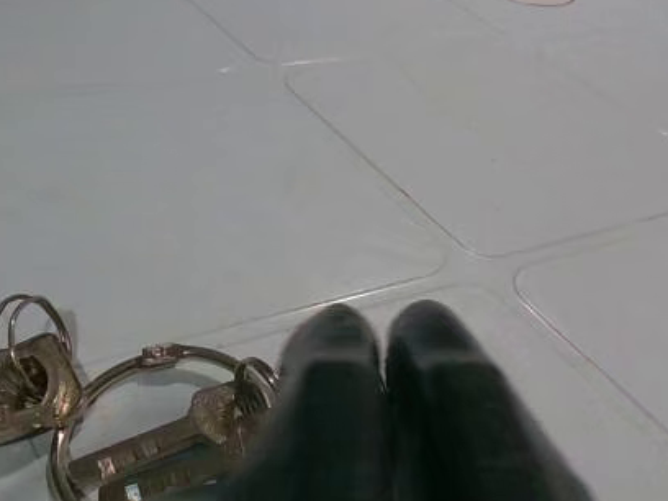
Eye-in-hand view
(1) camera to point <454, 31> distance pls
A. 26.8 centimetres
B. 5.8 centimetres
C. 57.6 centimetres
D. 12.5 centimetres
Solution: A. 26.8 centimetres
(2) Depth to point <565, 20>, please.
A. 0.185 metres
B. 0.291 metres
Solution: B. 0.291 metres
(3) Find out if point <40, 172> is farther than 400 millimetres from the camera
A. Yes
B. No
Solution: B. No
